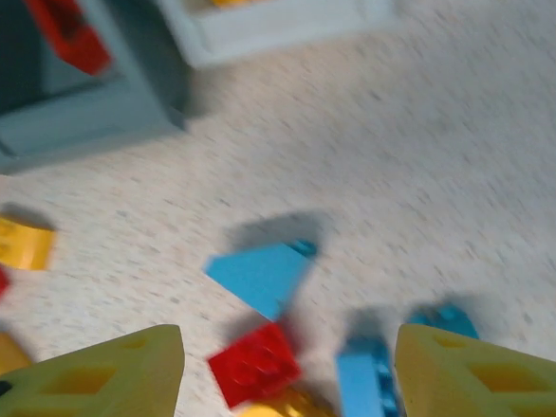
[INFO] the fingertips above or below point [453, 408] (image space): above
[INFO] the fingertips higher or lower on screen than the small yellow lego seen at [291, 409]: higher
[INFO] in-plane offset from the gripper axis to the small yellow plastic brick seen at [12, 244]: 20.2 cm to the left / 7.3 cm down
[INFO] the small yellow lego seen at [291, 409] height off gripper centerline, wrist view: 10.4 cm down
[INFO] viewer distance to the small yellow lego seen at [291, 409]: 18.8 cm
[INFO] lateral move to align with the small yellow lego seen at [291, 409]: 0.3 cm to the right
